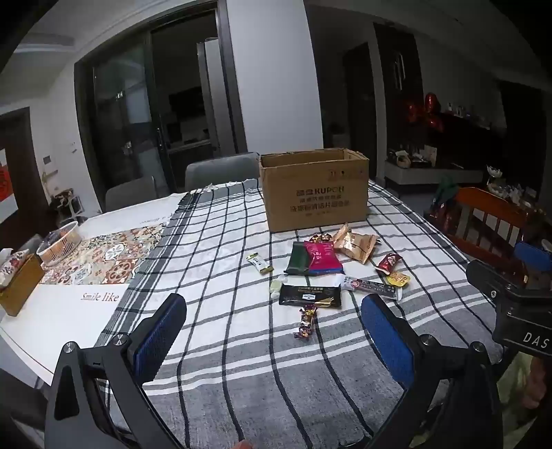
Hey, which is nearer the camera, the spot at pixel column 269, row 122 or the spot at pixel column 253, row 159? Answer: spot at pixel column 253, row 159
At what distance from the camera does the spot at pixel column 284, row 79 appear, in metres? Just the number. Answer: 1.25
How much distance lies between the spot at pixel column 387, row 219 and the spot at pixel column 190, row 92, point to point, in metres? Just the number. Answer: 3.03
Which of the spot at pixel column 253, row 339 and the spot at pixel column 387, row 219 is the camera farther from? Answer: spot at pixel column 387, row 219
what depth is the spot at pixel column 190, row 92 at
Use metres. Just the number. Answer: 2.30
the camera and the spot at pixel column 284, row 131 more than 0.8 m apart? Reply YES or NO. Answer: YES.
